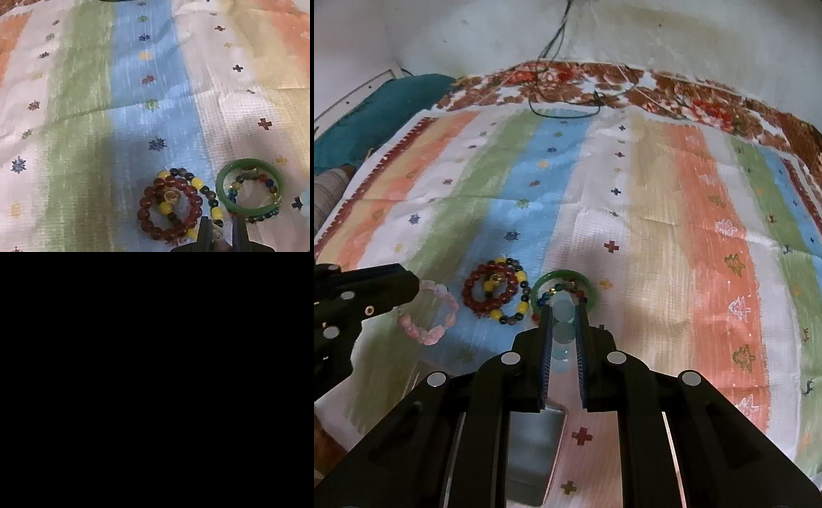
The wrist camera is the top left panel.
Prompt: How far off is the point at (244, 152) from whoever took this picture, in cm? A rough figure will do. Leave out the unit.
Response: 31

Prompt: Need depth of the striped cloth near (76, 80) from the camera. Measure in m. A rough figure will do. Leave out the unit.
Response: 0.42

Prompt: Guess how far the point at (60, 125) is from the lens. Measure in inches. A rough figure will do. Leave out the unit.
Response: 14

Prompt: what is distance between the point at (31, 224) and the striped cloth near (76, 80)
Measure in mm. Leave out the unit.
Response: 227

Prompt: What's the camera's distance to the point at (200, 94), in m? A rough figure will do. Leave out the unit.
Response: 0.37

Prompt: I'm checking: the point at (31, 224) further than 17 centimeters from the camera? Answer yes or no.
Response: yes

